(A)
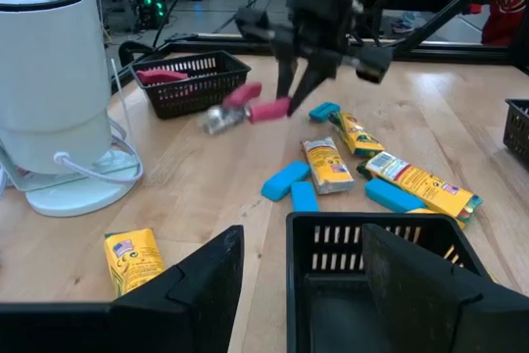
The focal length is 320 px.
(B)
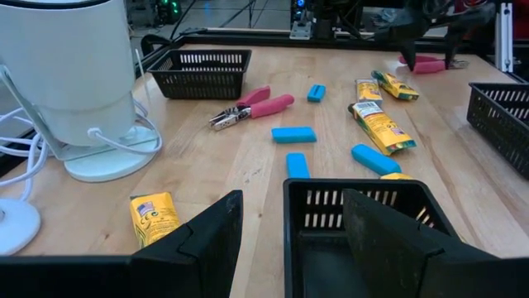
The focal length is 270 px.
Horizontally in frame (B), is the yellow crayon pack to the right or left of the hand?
left
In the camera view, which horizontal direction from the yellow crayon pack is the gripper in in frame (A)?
left
